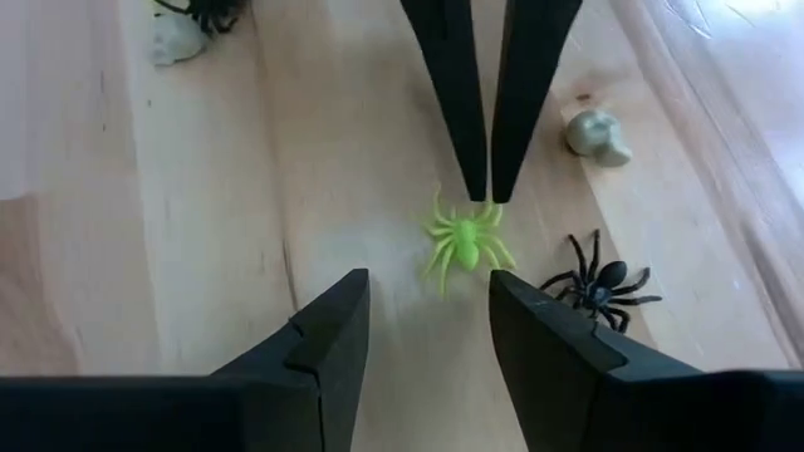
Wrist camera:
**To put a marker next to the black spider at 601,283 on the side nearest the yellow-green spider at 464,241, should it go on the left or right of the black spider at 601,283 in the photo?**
left

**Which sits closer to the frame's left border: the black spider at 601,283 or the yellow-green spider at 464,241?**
the yellow-green spider

